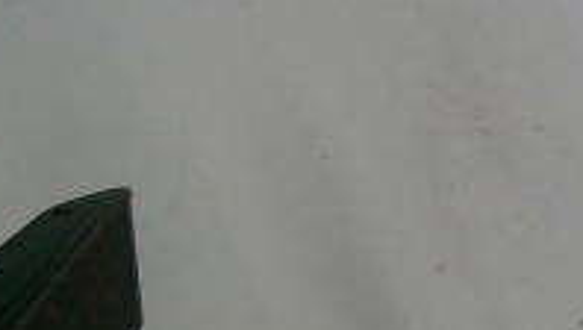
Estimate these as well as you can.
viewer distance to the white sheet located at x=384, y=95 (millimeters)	239
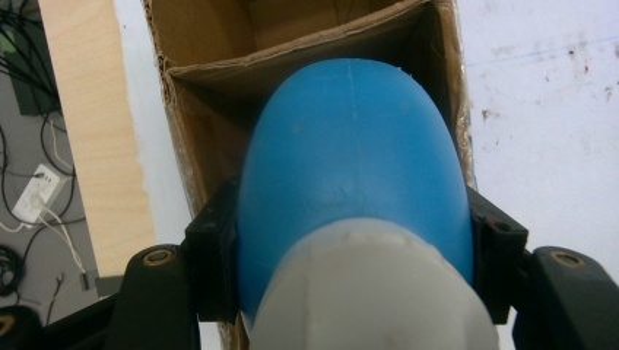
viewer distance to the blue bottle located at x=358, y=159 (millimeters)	72
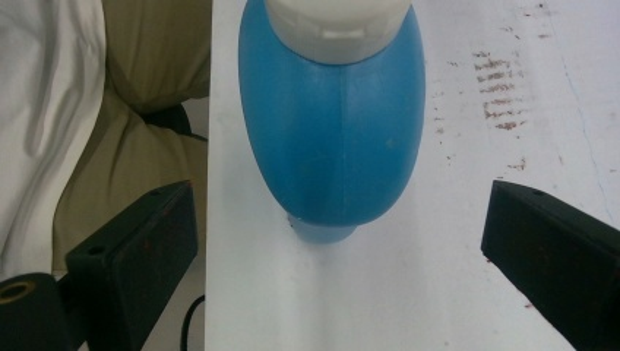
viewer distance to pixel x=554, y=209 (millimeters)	75
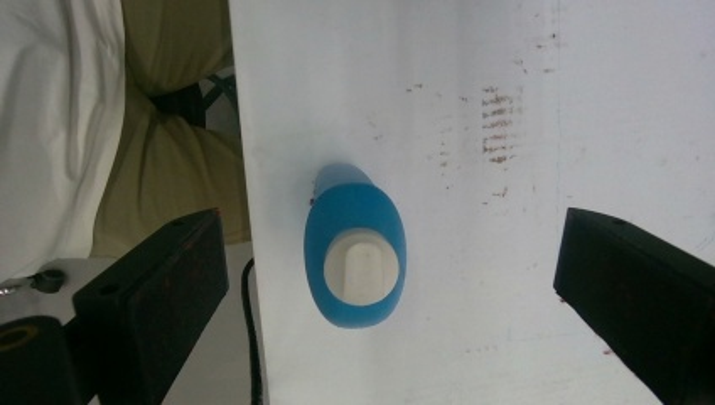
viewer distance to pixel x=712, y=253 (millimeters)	387
